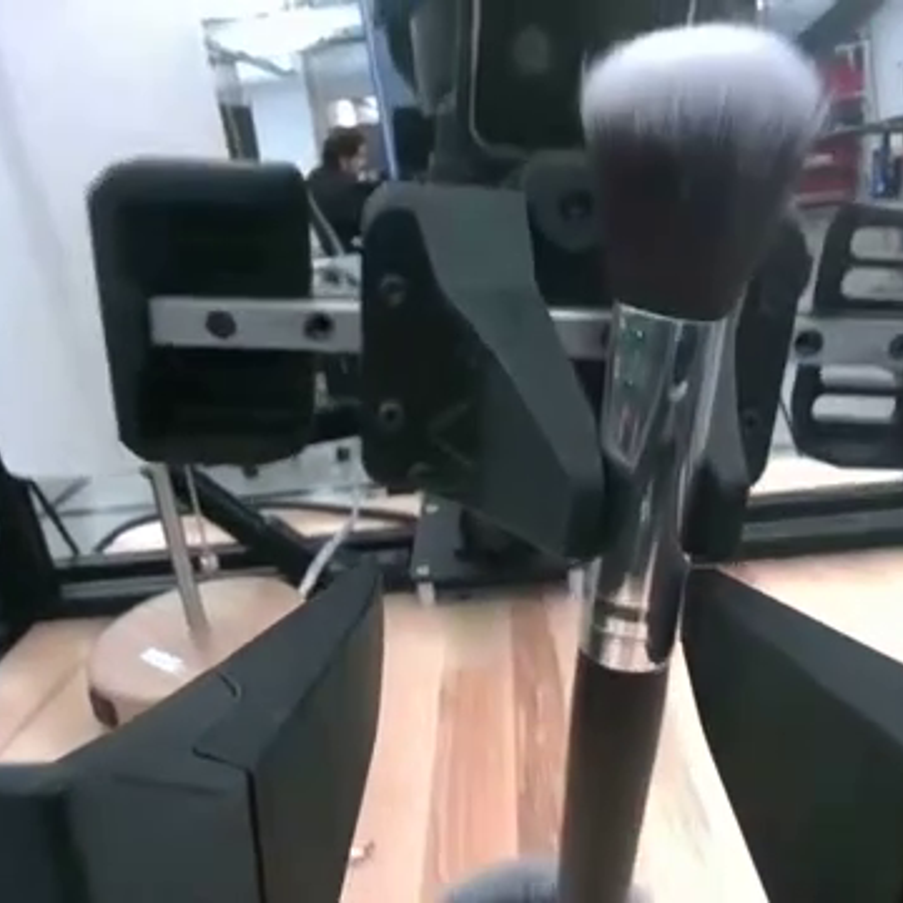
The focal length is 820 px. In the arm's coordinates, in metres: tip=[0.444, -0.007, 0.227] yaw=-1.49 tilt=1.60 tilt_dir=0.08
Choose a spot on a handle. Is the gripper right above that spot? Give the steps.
Handle: at (618, 751)
Spot straight below the gripper: (535, 594)
Offset right in the image ≈ 0.010 m
Offset up in the image ≈ -0.005 m
Image right, in the arm's axes = (cos(yaw), sin(yaw)) = (cos(-1.49), sin(-1.49)) = (0.081, -0.997)
Image up, in the arm's axes = (-sin(yaw), cos(yaw)) = (0.997, 0.081)
Move = offset right × image right + offset up × image up = 0.010 × (0.081, -0.997) + (-0.005) × (0.997, 0.081) = (-0.004, -0.010) m
Goal = tip + move = (0.444, -0.007) + (-0.004, -0.010) = (0.440, -0.017) m
Distance to move = √((-0.004)² + (-0.010)²) = 0.011 m
Lined up (within 0.02 m)? 0.011 < 0.02, so yes
